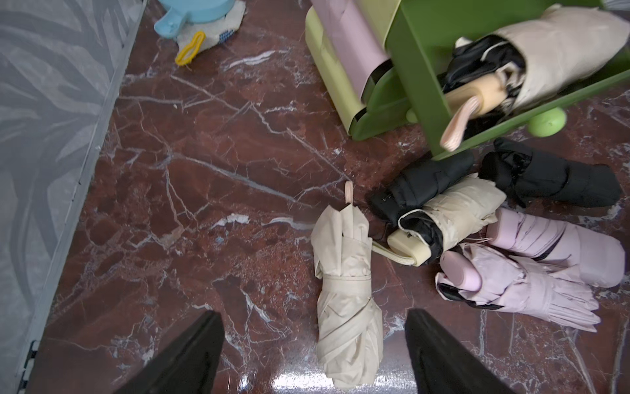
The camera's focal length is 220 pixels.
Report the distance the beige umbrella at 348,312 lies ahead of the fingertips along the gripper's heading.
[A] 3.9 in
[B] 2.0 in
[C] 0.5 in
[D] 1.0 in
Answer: A
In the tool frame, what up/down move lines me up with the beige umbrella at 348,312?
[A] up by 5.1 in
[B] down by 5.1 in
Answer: B
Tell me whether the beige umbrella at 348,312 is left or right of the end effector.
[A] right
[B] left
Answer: A
